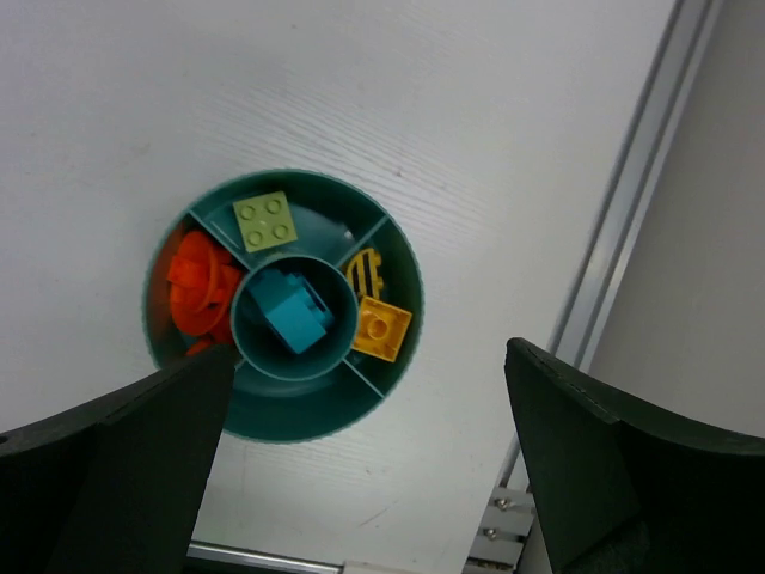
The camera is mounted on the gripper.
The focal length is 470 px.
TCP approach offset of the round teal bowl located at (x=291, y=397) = 0.067m.
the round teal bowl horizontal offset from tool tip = Left 0.057m.
